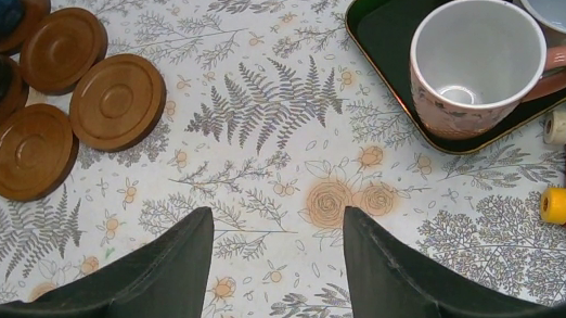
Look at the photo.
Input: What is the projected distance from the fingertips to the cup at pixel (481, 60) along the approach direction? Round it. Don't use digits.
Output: nineteen centimetres
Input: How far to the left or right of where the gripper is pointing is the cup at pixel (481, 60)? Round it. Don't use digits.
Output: right: fifteen centimetres
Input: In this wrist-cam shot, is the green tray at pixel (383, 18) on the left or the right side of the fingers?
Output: right
